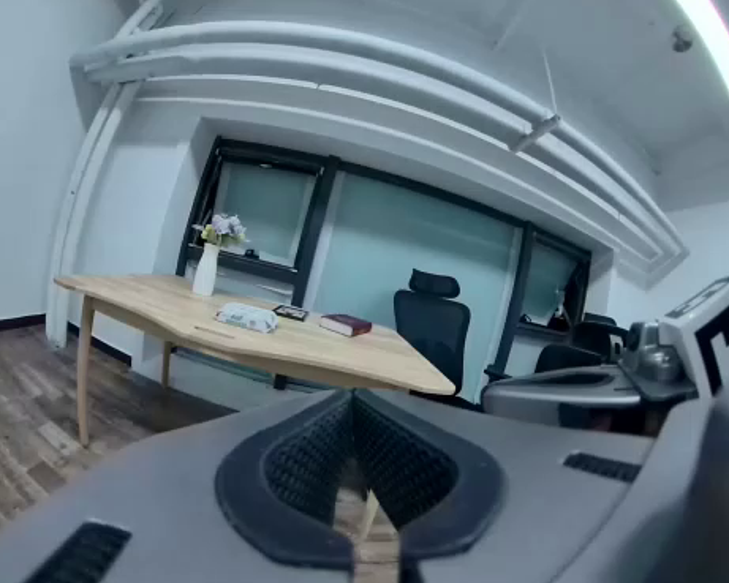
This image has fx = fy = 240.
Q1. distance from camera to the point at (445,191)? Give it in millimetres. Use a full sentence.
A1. Relative to the camera, the point at (445,191) sits at a depth of 1703 millimetres.

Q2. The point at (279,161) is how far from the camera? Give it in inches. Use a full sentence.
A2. In camera coordinates, the point at (279,161) has a depth of 59.1 inches.

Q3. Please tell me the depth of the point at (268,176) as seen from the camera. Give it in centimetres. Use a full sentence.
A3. The z-distance from the camera to the point at (268,176) is 161.2 centimetres.

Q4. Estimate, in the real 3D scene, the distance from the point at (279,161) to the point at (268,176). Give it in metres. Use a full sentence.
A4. Measured in 3D, the distance from the point at (279,161) to the point at (268,176) is 0.174 metres.

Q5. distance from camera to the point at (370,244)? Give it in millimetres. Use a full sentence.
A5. The distance between the lens and the point at (370,244) is 1700 millimetres.

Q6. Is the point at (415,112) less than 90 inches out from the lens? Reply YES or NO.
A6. YES

